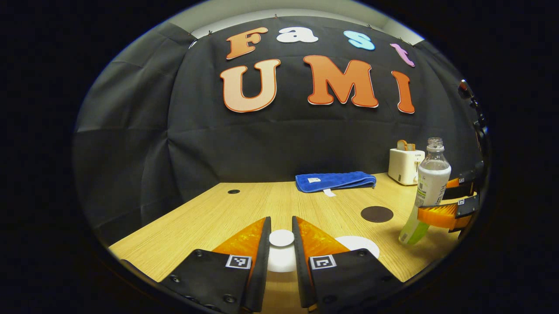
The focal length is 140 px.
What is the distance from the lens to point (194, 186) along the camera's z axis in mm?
673

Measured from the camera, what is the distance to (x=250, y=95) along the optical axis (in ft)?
1.95

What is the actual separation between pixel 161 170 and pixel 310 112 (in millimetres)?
810

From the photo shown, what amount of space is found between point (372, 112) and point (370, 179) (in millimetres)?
371

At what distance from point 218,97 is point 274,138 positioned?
37.7 cm

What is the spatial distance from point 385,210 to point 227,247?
432 millimetres

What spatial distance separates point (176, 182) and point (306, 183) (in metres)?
0.70

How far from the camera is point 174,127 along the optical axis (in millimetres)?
568

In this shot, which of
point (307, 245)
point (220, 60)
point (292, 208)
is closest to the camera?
point (307, 245)

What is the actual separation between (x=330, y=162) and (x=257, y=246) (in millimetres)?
644

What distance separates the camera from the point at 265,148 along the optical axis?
664mm

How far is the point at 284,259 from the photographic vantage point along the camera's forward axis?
0.261 feet

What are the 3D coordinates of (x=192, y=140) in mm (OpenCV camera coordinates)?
(-454, -115, 623)

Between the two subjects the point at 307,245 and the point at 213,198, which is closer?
the point at 307,245

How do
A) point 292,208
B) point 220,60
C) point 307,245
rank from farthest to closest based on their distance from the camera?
point 220,60 > point 292,208 > point 307,245

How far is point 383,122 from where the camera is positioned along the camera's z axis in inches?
21.30

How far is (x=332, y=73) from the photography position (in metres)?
0.53

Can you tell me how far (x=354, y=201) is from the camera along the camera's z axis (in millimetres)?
420

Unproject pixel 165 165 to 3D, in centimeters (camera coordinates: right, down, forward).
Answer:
(-59.7, 3.5, 54.9)

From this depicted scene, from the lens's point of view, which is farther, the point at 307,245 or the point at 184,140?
the point at 184,140

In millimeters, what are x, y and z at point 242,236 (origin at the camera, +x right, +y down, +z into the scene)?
(-32, 73, 100)

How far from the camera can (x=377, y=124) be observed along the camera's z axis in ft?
1.82
